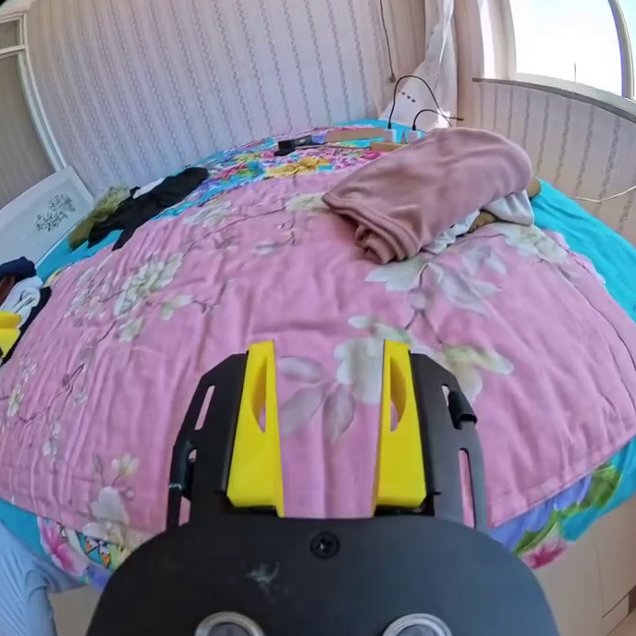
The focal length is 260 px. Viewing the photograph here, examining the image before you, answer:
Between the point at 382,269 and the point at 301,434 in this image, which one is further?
the point at 382,269

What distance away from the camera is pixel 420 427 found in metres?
0.07

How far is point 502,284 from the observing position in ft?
0.99

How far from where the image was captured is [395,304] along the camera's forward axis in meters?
0.31

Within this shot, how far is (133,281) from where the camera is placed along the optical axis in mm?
539

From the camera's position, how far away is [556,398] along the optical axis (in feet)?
0.59

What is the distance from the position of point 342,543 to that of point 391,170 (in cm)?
49.2

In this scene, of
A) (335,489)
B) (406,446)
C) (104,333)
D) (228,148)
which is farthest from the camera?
(228,148)

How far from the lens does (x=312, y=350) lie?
0.939 feet

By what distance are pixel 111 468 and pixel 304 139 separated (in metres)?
1.45

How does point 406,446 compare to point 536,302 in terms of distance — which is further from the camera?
point 536,302

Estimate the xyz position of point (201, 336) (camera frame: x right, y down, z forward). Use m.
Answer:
(-0.162, 0.023, 0.337)

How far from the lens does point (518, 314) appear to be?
262mm

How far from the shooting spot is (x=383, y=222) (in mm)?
371

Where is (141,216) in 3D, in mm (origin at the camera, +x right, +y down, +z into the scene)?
(-710, -421, 875)

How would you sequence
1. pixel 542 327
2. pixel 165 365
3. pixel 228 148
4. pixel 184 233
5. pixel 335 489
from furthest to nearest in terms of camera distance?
1. pixel 228 148
2. pixel 184 233
3. pixel 165 365
4. pixel 542 327
5. pixel 335 489

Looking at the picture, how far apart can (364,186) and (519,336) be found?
1.150 feet

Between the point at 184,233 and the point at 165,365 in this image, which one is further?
the point at 184,233

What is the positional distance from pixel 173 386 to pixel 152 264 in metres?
0.41

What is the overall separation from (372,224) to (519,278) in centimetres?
23.6

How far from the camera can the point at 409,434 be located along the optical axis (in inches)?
2.74

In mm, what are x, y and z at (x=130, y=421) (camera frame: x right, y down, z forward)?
(-239, 125, 261)

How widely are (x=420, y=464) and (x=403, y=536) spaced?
24 millimetres
